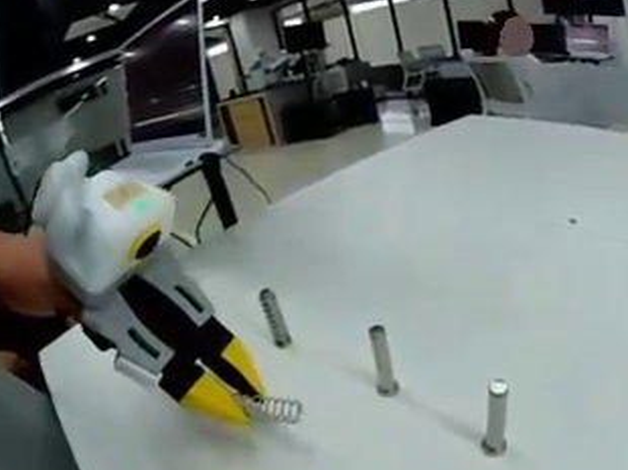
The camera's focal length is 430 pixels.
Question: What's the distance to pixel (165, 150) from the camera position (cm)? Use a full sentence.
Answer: Pixel (165, 150) sits 71.5 centimetres from the camera.

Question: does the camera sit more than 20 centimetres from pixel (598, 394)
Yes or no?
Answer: yes

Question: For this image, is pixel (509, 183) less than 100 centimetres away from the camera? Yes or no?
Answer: yes

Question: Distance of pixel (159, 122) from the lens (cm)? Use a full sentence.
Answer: The depth of pixel (159, 122) is 71.3 centimetres.

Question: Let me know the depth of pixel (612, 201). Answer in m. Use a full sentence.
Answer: Seen from the camera, pixel (612, 201) lies at a depth of 0.516 metres.

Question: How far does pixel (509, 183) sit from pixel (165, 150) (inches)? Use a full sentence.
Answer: Pixel (165, 150) and pixel (509, 183) are 22.5 inches apart.

